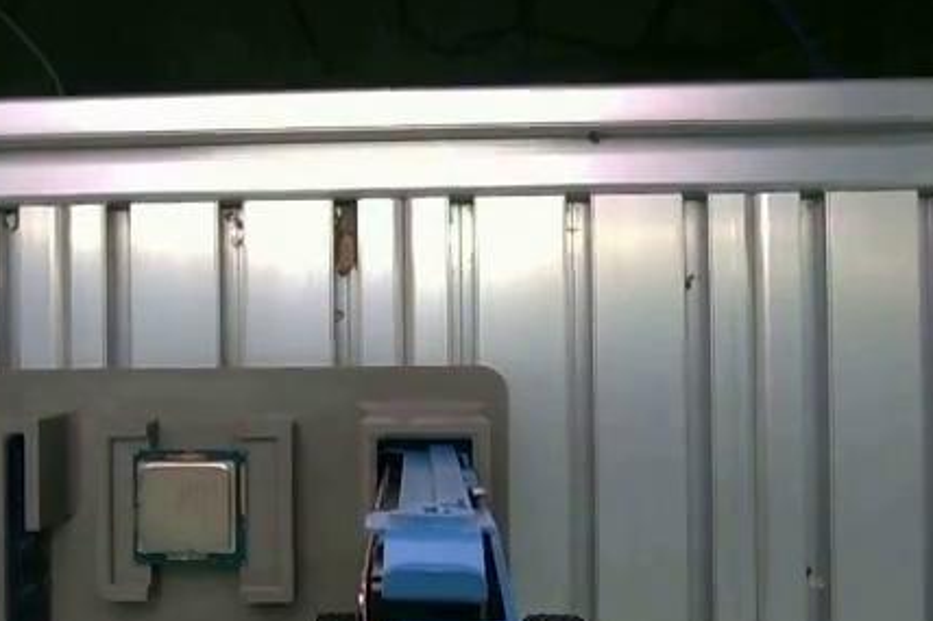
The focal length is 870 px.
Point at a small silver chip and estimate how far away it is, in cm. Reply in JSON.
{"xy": [188, 495], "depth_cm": 27.7}
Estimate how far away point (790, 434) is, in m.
0.293
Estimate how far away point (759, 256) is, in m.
0.295
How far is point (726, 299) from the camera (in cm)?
29.5
